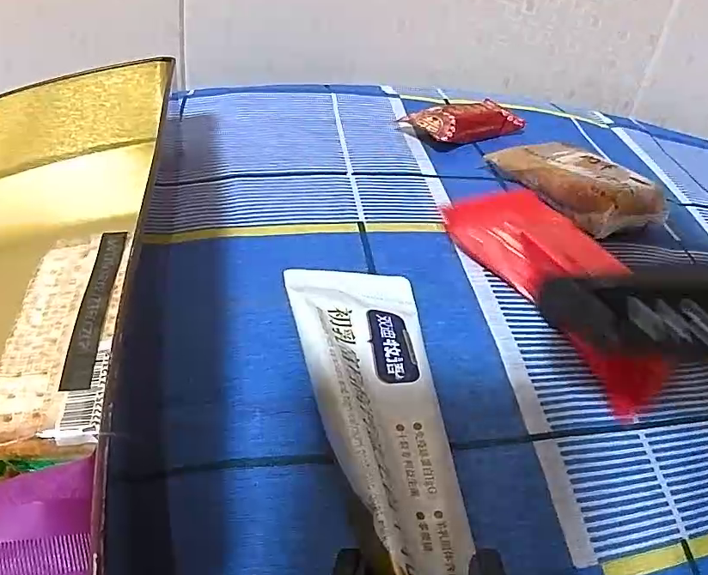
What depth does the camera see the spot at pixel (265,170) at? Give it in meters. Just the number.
0.259

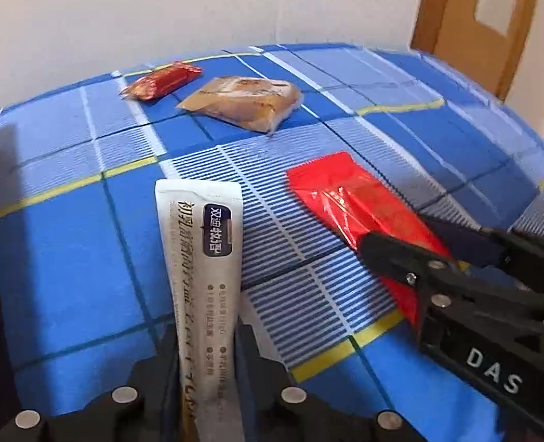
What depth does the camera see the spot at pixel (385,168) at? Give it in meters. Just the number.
0.224

